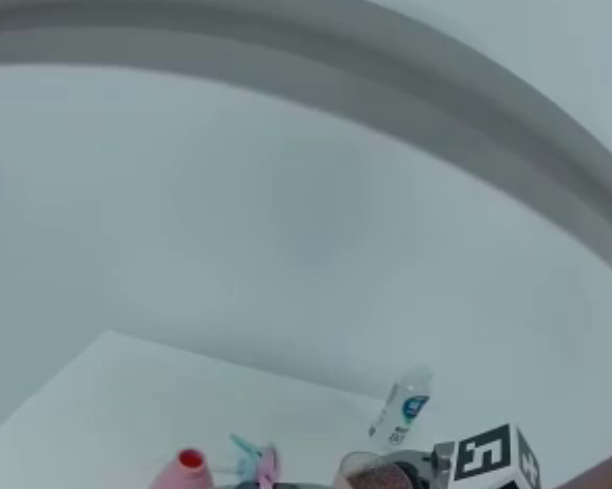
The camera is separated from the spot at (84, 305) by 650 mm.
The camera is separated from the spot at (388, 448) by 495 mm.
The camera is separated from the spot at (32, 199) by 617 mm.
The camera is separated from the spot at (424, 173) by 691 mm.
